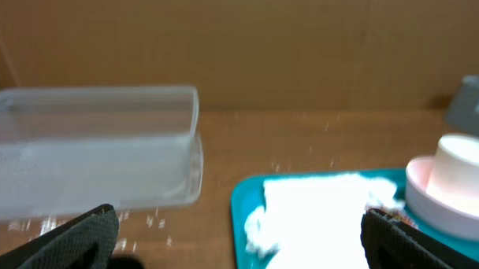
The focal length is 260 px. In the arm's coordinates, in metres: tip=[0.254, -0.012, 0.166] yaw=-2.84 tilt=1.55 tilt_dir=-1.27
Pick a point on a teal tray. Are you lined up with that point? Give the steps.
Teal tray: pixel (248, 199)
Spot straight below the gripper: below the picture
Gap right in the picture: about 0.018 m
Gap up in the picture: about 0.201 m
Picture right, in the arm's axes = (cos(yaw), sin(yaw)) = (cos(-2.84), sin(-2.84)) = (-0.955, -0.297)
Picture up, in the arm's axes = (-sin(yaw), cos(yaw)) = (0.297, -0.955)
Move = gap right * picture right + gap up * picture up = 0.018 * (-0.955, -0.297) + 0.201 * (0.297, -0.955) = (0.043, -0.197) m
Target = tip + move = (0.254, -0.012) + (0.043, -0.197) = (0.297, -0.209) m
Length of the move = sqrt(0.043^2 + (-0.197)^2) = 0.202 m
Lined up (within 0.02 m)? 0.202 >= 0.02, so no
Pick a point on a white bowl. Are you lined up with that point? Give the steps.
White bowl: pixel (463, 225)
Spot straight below the gripper: below the picture
Gap right in the picture: about 0.258 m
Gap up in the picture: about 0.135 m
Picture right, in the arm's axes = (cos(yaw), sin(yaw)) = (cos(-2.84), sin(-2.84)) = (-0.955, -0.297)
Picture up, in the arm's axes = (-sin(yaw), cos(yaw)) = (0.297, -0.955)
Move = gap right * picture right + gap up * picture up = 0.258 * (-0.955, -0.297) + 0.135 * (0.297, -0.955) = (-0.206, -0.206) m
Target = tip + move = (0.254, -0.012) + (-0.206, -0.206) = (0.048, -0.218) m
Length of the move = sqrt((-0.206)^2 + (-0.206)^2) = 0.291 m
Lined up (within 0.02 m)? 0.291 >= 0.02, so no
